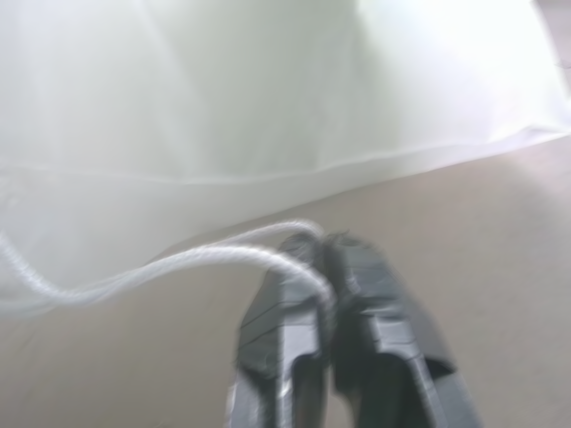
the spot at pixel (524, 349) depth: 12 centimetres.
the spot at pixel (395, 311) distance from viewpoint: 6 centimetres.
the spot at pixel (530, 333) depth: 12 centimetres.
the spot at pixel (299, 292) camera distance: 6 centimetres.
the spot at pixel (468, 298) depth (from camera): 13 centimetres.
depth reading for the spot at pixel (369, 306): 6 centimetres.
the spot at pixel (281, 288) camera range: 6 centimetres.
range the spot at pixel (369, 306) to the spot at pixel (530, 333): 10 centimetres.
